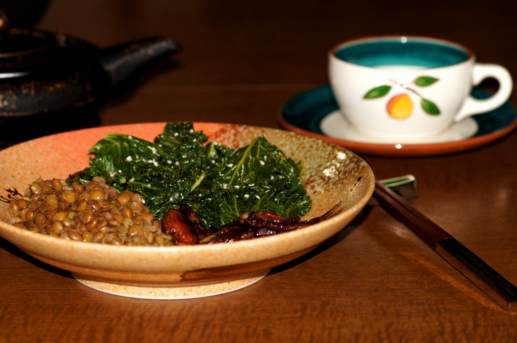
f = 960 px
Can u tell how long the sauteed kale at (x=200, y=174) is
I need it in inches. 4.7
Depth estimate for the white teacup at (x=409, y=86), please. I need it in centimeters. 61.1
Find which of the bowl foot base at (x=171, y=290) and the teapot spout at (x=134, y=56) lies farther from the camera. teapot spout
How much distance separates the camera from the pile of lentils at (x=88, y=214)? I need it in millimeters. 460
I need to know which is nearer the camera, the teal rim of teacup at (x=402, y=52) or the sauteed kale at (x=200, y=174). sauteed kale
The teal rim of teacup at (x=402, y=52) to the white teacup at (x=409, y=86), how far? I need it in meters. 0.069
